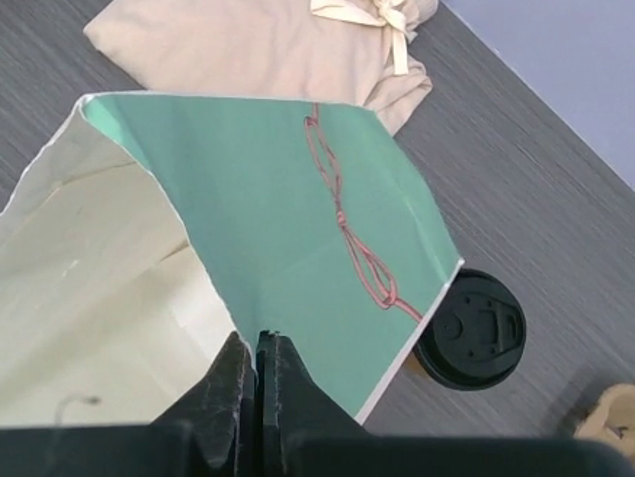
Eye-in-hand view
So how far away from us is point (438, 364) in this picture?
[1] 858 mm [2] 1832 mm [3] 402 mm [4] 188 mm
[3]
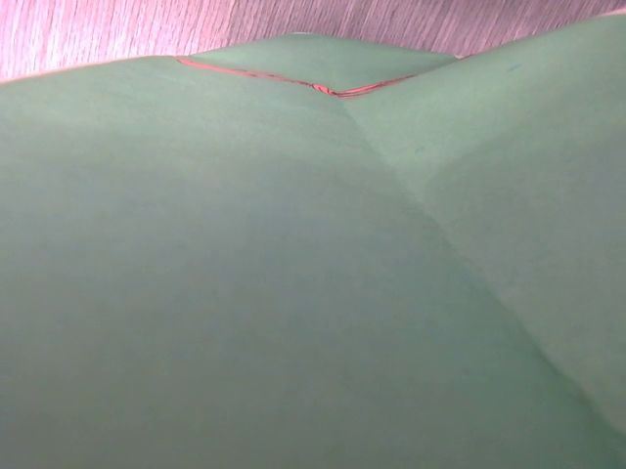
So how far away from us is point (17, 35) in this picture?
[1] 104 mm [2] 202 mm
[2]
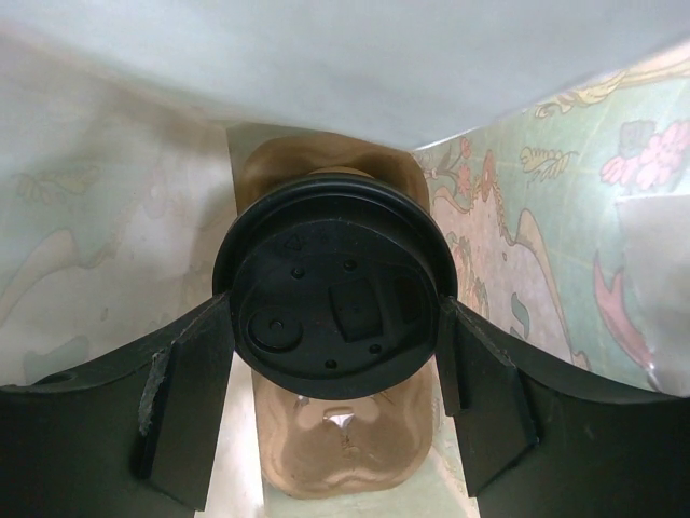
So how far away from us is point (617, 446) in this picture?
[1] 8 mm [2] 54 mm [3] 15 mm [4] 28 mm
[2]
